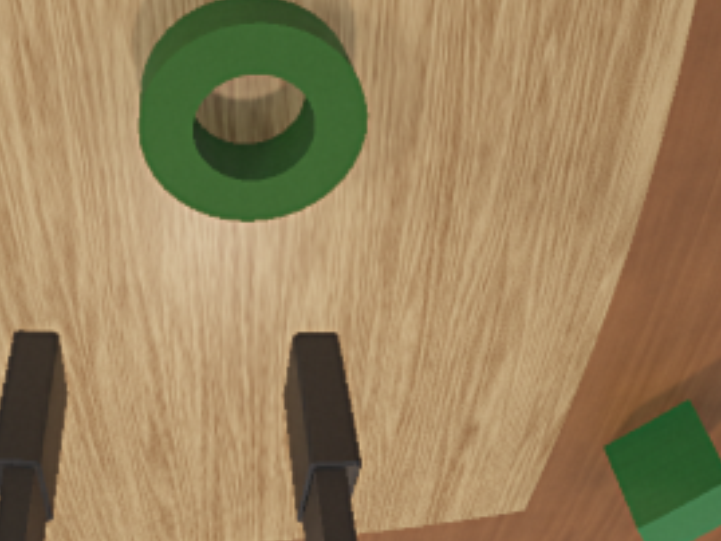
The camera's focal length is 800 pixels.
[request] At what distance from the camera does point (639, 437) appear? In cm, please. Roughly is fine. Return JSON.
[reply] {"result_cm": 37}
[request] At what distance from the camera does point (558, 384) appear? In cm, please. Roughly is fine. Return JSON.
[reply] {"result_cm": 33}
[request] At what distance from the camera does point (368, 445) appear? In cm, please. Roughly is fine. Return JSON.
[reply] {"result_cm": 33}
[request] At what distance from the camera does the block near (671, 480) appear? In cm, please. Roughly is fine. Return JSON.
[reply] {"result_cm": 35}
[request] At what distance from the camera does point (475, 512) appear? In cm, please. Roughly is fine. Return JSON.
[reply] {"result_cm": 39}
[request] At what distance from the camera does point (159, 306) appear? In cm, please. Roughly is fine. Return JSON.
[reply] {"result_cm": 26}
